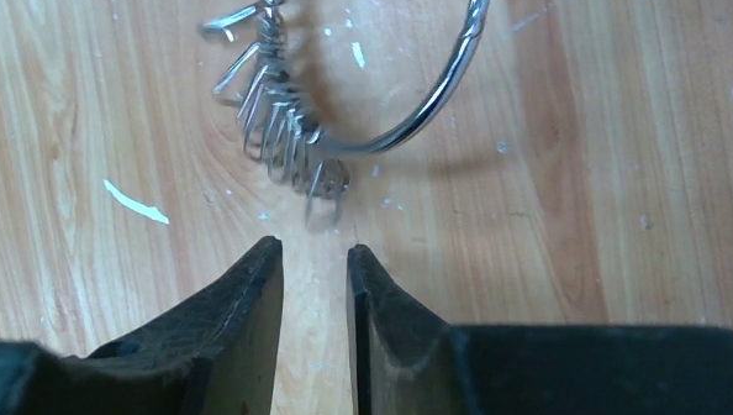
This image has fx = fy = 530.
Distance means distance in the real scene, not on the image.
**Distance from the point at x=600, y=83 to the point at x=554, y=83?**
1.2 centimeters

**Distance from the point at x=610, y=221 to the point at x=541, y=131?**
3.3 centimeters

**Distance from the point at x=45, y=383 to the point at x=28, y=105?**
22.1 centimeters

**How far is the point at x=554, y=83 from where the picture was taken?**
15.7 centimeters

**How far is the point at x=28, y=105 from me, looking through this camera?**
21.3 centimeters

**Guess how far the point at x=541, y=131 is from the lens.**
16.0 centimeters

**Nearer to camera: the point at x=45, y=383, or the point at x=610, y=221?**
The point at x=45, y=383

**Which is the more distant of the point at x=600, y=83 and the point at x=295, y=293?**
The point at x=295, y=293

